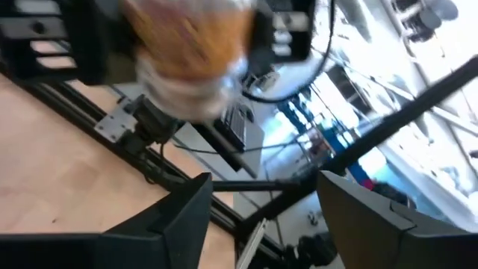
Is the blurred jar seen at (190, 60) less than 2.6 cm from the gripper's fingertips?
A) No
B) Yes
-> A
